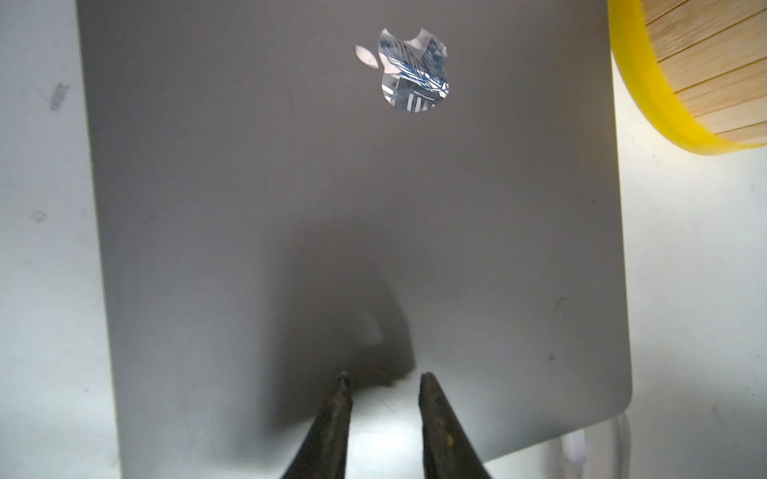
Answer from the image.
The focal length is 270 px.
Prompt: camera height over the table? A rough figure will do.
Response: 11 centimetres.

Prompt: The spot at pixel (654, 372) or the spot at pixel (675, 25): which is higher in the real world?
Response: The spot at pixel (675, 25).

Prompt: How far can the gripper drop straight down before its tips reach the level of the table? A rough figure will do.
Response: 2 centimetres.

